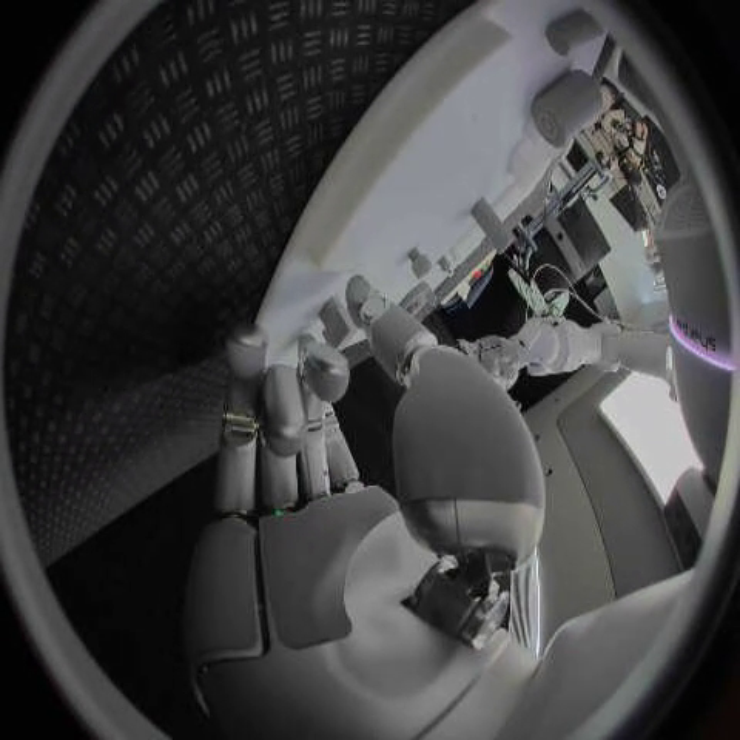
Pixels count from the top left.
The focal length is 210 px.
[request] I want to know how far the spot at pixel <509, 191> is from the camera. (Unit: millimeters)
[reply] About 186 mm from the camera.
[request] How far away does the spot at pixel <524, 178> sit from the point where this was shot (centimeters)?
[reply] It's 17.2 cm away.
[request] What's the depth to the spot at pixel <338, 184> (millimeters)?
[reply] 62 mm.
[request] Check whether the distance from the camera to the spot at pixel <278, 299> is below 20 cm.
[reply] Yes
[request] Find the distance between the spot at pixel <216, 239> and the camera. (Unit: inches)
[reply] The depth is 2.2 in.
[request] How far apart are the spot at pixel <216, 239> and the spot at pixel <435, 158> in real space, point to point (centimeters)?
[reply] About 8.5 cm apart.
